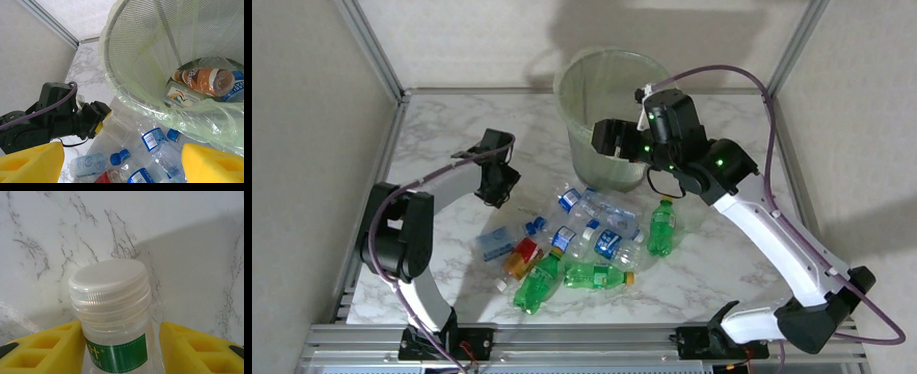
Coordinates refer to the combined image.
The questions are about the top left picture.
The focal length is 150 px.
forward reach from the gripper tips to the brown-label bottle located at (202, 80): 22.7 cm.
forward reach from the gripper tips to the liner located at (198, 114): 3.9 cm.
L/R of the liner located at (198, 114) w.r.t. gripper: Right.
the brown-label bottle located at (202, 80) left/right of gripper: Right.
